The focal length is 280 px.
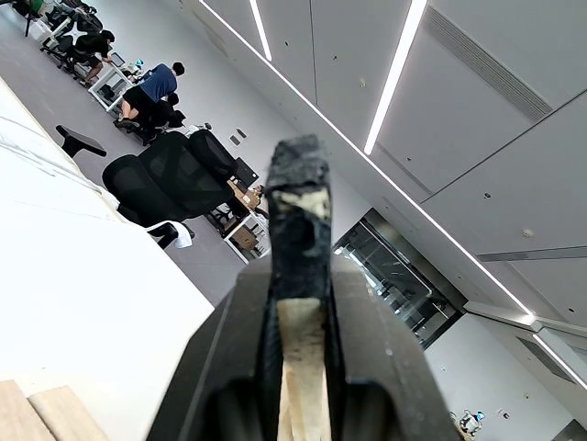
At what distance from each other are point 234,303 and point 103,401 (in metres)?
0.341

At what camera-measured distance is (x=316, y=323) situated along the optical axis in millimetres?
72

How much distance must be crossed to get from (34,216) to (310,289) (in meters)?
0.552

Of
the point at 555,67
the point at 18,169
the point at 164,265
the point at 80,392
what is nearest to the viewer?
the point at 80,392

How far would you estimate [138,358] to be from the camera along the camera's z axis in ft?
1.256

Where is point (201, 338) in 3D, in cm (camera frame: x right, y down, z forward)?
(-2.2, 2.2, 6.3)

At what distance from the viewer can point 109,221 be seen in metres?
0.600

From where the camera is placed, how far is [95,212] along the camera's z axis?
0.582 meters

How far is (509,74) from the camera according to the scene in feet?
5.604

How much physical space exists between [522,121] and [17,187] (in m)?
2.496

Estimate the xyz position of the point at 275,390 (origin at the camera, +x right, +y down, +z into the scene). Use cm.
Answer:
(-0.6, 3.6, 6.7)

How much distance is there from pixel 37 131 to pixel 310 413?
88.1cm

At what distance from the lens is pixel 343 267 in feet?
0.256

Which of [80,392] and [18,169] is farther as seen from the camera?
[18,169]

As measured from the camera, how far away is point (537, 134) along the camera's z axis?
6.023 ft

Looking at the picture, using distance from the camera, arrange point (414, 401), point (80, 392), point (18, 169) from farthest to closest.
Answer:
point (18, 169) > point (80, 392) > point (414, 401)

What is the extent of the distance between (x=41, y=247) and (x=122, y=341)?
0.582 feet

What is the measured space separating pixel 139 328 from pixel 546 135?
2435mm

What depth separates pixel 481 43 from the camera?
169.7 centimetres

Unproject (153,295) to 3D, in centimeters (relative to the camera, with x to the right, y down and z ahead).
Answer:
(-27.4, 10.5, 52.4)

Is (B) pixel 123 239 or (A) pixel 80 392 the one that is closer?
(A) pixel 80 392

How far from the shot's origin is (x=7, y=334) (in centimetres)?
27.0

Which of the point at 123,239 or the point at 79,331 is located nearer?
the point at 79,331
